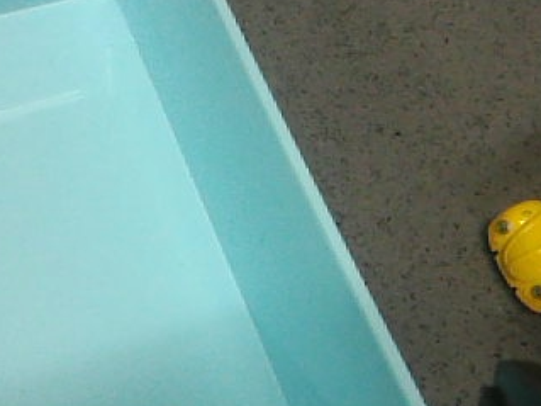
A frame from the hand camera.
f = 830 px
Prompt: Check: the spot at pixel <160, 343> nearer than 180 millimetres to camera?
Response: no

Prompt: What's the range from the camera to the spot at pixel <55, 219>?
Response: The range from the camera to the spot at pixel <55, 219> is 351 millimetres.

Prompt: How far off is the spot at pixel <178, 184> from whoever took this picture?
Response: The spot at pixel <178, 184> lies at roughly 368 millimetres from the camera.

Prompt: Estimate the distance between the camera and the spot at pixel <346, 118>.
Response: Along the camera's viewing axis, the spot at pixel <346, 118> is 398 millimetres out.

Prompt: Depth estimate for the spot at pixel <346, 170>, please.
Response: The distance from the camera to the spot at pixel <346, 170> is 384 millimetres.

